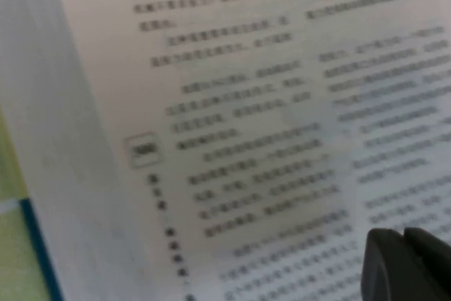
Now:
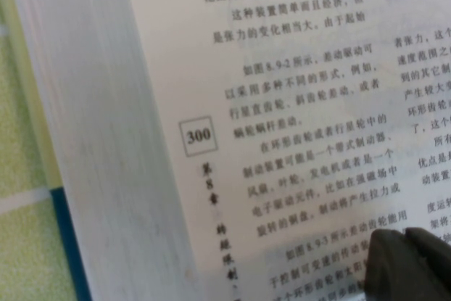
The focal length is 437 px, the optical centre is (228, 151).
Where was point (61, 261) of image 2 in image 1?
[33, 264]
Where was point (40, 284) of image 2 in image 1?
[15, 286]
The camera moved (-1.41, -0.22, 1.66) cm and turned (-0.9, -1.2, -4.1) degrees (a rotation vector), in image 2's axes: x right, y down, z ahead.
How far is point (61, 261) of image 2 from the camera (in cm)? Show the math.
In image 1: (33, 264)
Lens distortion: small
With the camera's turn undone = (33, 264) rotated by (0.9, 1.2, 4.1) degrees = (37, 242)
Shift in x = 37 − 61 = -24 px
Pixels from centre = 37 − 228 = -191 px
Depth = (focal length × move right − pixels from centre × move ahead) / shift = (437 × (-1.41) − (-191) × 1.66) / (-24) = (-616.17 − (-317.06)) / (-24) = -299.11 / (-24) = 12.5 cm
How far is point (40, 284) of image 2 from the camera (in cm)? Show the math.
In image 1: (15, 286)
Lens distortion: small
With the camera's turn undone = (15, 286) rotated by (0.9, 1.2, 4.1) degrees = (18, 262)
Shift in x = 18 − 40 = -22 px
Pixels from centre = 18 − 228 = -210 px
Depth = (focal length × move right − pixels from centre × move ahead) / shift = (437 × (-1.41) − (-210) × 1.66) / (-22) = (-616.17 − (-348.6)) / (-22) = -267.57 / (-22) = 12.2 cm
